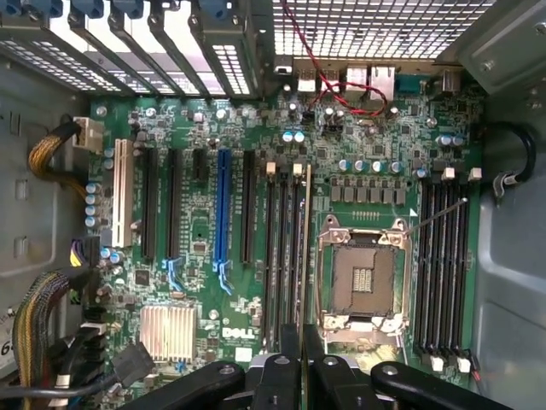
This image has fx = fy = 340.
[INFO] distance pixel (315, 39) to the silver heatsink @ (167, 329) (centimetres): 24.3
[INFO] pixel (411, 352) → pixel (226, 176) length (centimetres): 20.8
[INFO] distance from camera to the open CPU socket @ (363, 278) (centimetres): 27.3
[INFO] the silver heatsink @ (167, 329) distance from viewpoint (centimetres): 27.4
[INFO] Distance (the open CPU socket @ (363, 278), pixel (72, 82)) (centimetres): 27.0
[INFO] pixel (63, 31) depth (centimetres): 17.5
